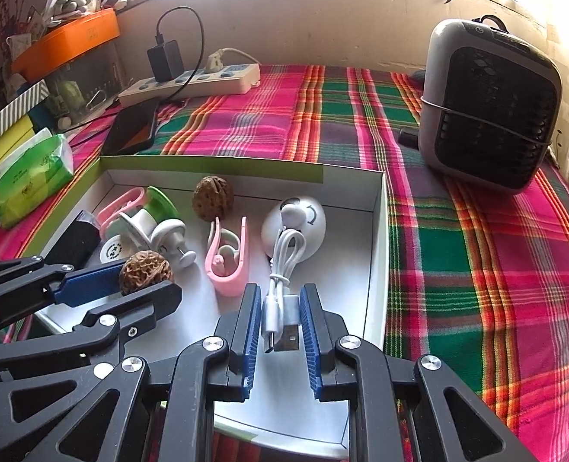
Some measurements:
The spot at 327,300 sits 14 cm from the camera.
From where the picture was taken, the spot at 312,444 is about 9 cm away.
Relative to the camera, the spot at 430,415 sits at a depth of 5 cm.
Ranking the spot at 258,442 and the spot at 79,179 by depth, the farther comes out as the spot at 79,179.
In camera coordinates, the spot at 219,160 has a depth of 17 cm.
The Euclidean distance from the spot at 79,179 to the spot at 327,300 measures 22 cm.
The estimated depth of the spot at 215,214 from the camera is 16 cm.
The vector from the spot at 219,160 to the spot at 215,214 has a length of 4 cm.
